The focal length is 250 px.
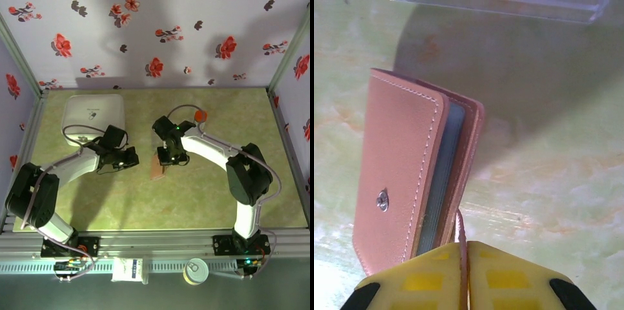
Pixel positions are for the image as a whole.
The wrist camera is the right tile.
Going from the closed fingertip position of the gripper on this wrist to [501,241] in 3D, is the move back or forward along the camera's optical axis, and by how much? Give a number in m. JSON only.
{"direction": "forward", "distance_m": 0.068}

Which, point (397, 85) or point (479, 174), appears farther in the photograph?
point (479, 174)

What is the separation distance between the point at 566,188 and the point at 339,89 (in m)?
0.14

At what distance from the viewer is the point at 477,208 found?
0.511 ft

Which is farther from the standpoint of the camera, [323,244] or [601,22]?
[323,244]

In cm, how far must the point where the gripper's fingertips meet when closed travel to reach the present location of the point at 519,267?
2.8

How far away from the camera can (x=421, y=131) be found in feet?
0.28

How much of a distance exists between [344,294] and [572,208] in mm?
178

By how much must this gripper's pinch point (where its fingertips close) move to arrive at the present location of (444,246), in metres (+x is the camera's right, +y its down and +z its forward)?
(-0.007, -0.006, -0.008)

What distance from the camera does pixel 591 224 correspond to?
0.499 feet

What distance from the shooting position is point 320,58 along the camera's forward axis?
13.8 centimetres

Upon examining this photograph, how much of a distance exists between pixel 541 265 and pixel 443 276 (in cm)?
11.7

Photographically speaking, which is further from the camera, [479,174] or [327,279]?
[327,279]

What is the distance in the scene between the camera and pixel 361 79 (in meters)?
0.14

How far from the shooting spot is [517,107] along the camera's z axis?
0.14 metres

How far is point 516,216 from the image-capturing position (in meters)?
0.15

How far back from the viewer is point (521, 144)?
0.14 m

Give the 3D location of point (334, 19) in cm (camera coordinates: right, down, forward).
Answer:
(-7.2, -7.3, 13.1)

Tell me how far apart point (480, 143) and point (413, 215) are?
0.07 metres

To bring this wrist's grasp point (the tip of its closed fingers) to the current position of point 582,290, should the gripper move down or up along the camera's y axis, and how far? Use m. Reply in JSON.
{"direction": "down", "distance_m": 0.052}

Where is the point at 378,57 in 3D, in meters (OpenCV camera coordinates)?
(-0.049, -0.053, 0.135)

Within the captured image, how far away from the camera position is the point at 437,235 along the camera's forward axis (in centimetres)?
9.5

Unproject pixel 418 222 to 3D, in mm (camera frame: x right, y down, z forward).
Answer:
(-18, 24, 90)

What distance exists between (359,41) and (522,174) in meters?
0.12

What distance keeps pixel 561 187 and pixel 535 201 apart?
0.056ft

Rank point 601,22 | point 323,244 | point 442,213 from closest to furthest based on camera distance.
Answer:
point 442,213 → point 601,22 → point 323,244

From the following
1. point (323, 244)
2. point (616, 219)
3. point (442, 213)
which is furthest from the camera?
point (323, 244)
